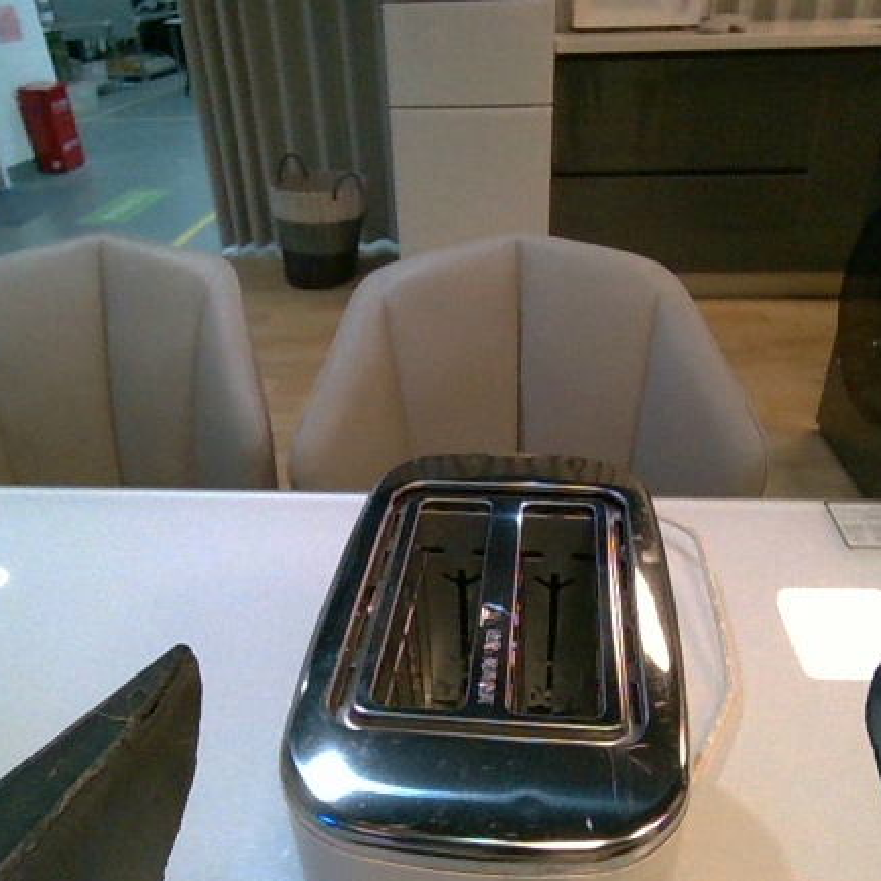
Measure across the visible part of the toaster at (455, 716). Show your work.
Real span ≈ 15.1 cm
Opposite edges: (289, 716), (684, 716)
Span in the image = 684 - 289 = 395 px
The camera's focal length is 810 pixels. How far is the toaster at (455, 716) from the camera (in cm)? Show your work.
Distance = focal length · real span / span in the image = 810 · 15.1 / 395 = 31.0 cm
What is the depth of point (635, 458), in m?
0.912
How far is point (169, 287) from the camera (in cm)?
93.2
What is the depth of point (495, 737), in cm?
29.8
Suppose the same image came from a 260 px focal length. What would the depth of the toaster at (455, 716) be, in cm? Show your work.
Distance = focal length · real span / span in the image = 260 · 15.1 / 395 = 9.9 cm
